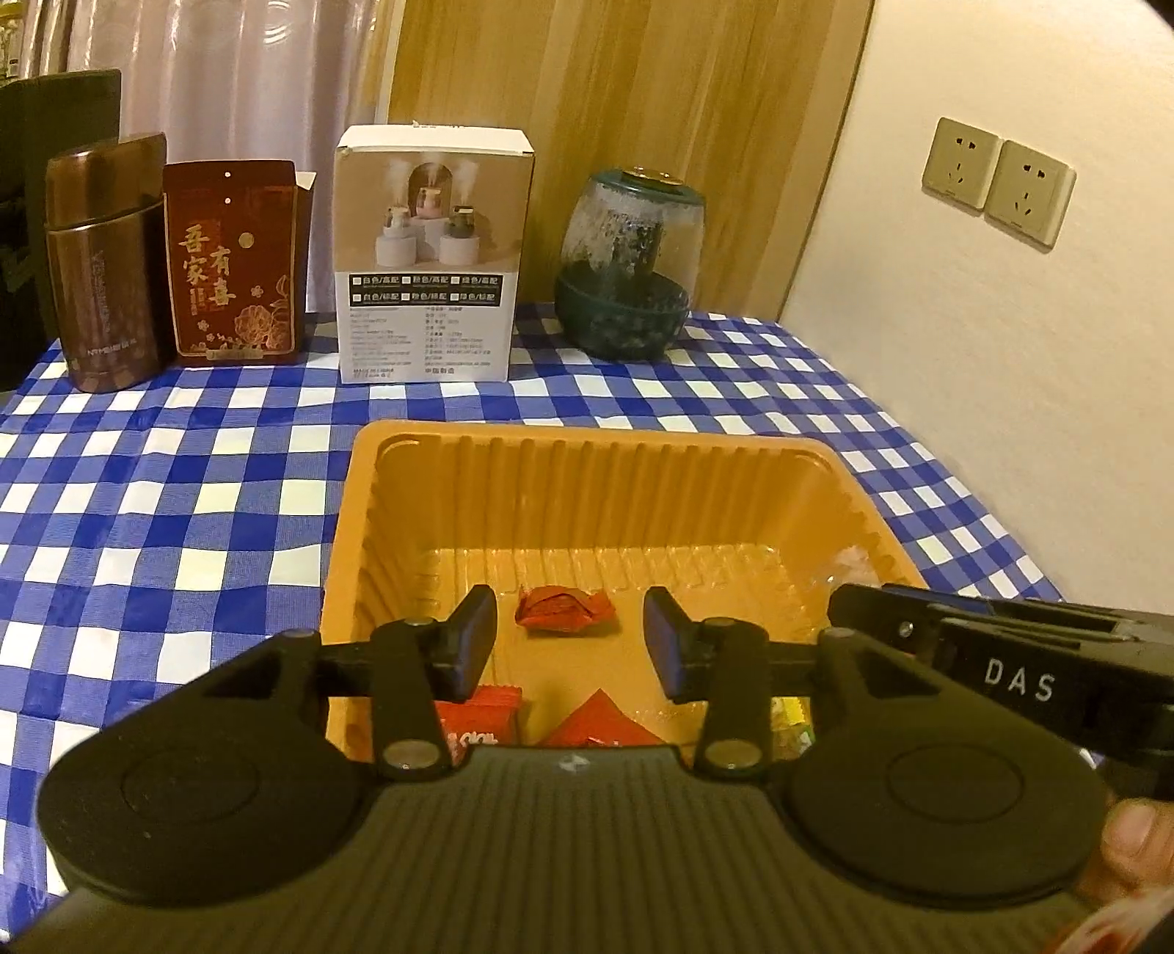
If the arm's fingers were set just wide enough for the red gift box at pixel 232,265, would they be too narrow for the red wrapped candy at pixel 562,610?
no
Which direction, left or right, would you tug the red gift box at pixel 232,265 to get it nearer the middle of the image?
right
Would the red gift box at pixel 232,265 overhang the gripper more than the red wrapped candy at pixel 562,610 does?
yes
